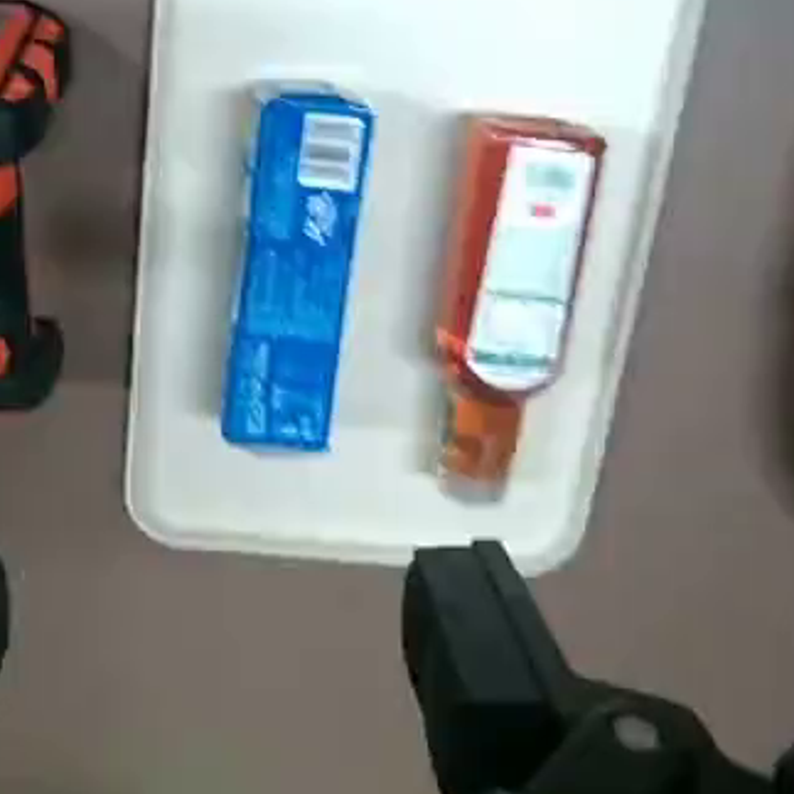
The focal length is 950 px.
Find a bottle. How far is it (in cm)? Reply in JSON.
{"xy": [532, 168], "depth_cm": 43.3}
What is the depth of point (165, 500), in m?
0.552
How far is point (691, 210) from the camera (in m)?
0.501
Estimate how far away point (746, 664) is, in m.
0.585
